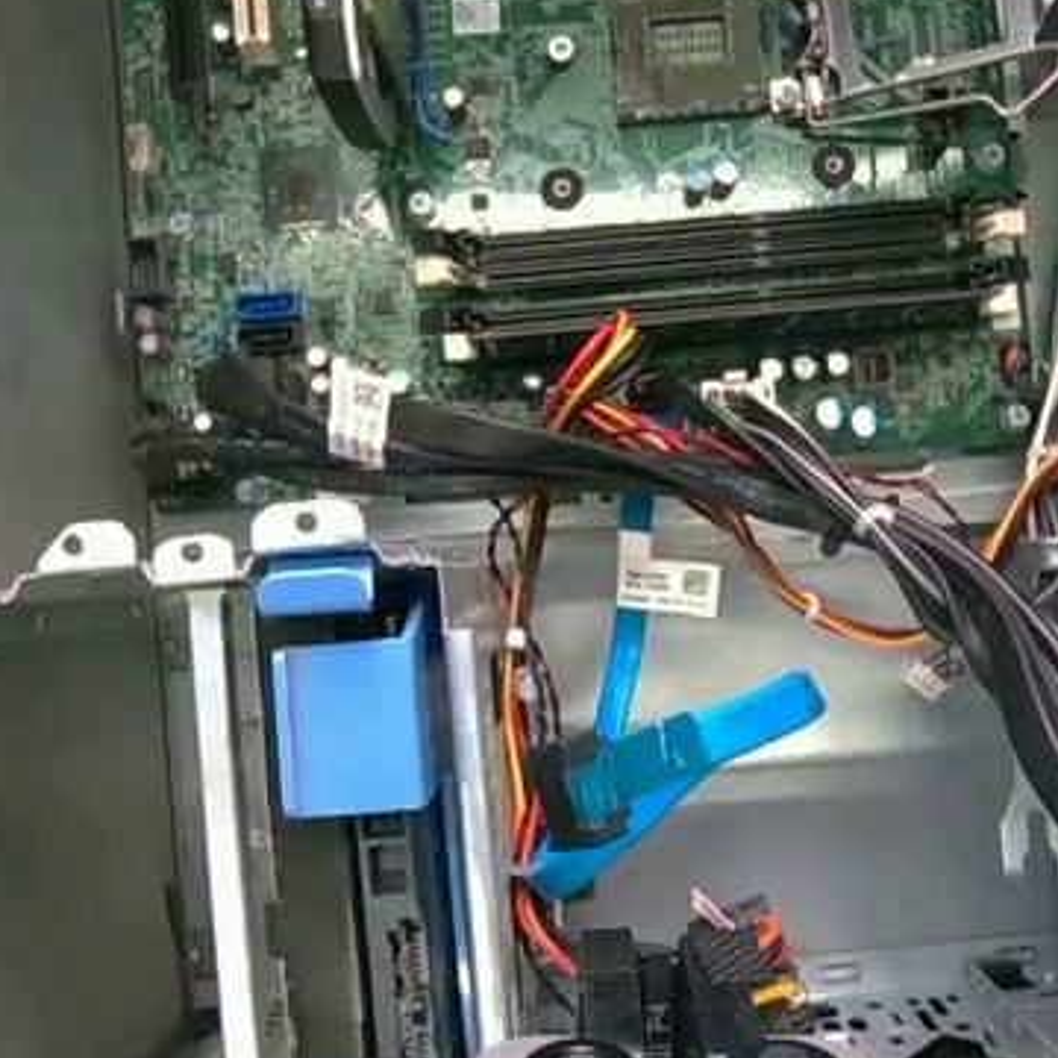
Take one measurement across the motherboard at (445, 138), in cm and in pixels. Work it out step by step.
Physical span ~ 24.4 cm
Endpoints: (124, 138), (1015, 138)
Span in pixels = 1015 - 124 = 891 px
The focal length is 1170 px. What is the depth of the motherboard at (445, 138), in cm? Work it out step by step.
Depth = focal length * physical span / span in pixels = 1170 * 24.4 / 891 = 32.0 cm
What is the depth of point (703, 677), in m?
0.333
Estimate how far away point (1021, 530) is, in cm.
29.9
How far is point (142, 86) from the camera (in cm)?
32.1
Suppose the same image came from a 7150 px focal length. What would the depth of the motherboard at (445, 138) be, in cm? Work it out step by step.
Depth = focal length * physical span / span in pixels = 7150 * 24.4 / 891 = 195.8 cm
